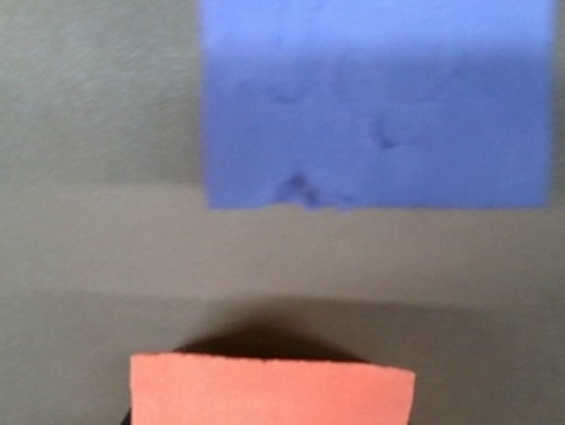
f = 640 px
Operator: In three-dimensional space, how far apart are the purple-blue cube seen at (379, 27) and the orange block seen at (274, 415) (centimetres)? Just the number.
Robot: 7.9
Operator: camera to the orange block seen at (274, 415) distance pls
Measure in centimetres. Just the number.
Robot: 13.1
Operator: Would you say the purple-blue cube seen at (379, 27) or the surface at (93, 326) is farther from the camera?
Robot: surface at (93, 326)
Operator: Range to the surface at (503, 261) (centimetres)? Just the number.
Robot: 17.1
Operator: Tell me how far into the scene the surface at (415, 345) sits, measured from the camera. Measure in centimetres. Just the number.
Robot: 17.8
